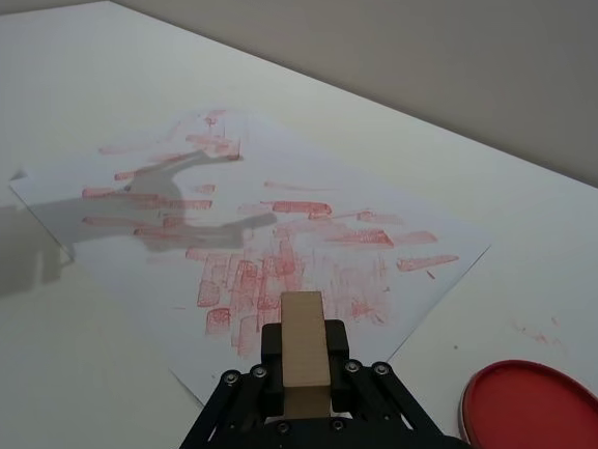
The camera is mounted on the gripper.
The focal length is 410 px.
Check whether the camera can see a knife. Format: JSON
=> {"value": false}
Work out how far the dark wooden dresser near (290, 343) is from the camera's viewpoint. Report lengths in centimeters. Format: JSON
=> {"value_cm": null}
Find a stamp. Give the pixel, then the depth in centimeters. Format: JSON
=> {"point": [304, 343], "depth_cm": 15.0}
